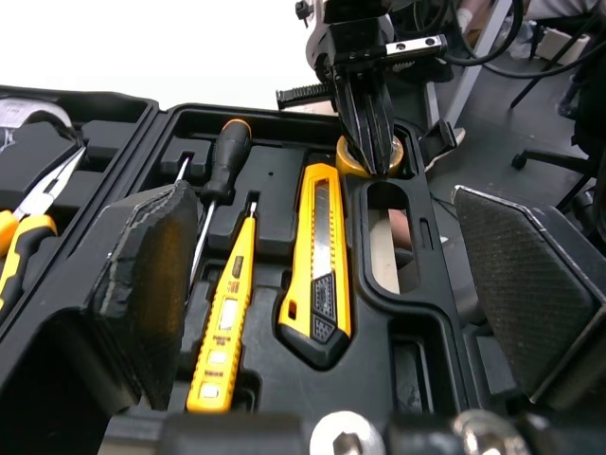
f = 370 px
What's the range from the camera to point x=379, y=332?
Close to 7.3 inches.
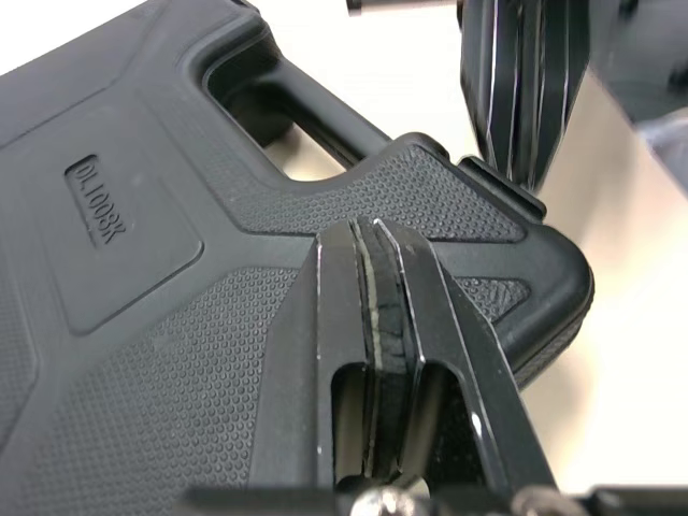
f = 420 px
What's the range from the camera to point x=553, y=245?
Close to 4.1 inches.
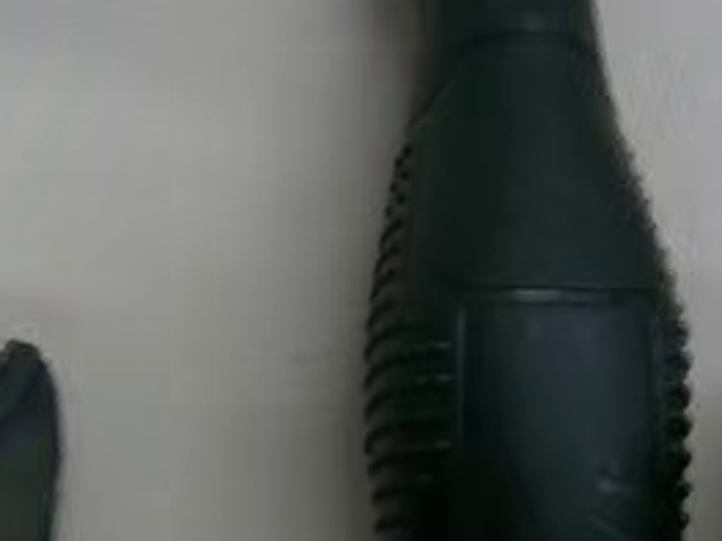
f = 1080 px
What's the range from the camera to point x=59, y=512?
Close to 3.8 inches.
